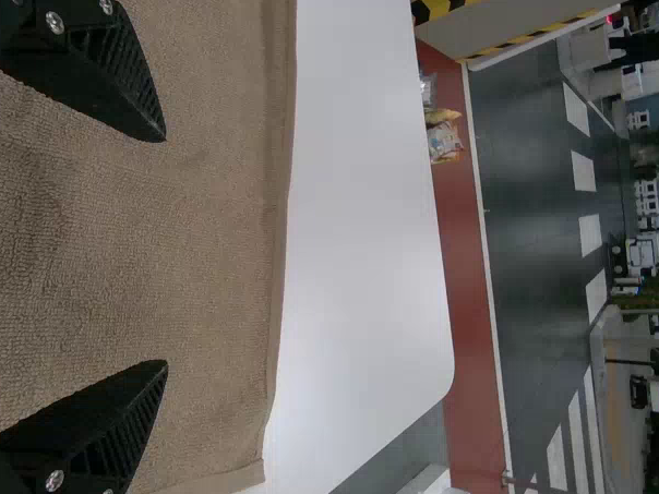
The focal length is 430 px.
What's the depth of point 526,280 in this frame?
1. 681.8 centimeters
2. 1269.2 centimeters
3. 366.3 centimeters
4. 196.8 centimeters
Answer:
3.
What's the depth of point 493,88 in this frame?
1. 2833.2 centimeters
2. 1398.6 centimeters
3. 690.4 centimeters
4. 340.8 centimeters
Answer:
4.
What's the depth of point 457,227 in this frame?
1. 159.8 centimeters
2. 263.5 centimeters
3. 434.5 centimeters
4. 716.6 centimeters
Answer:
2.
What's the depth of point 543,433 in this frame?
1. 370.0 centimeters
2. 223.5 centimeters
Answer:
1.
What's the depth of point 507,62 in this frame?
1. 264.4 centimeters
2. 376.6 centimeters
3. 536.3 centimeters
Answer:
2.
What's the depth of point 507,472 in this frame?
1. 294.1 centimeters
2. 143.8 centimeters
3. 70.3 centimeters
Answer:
1.
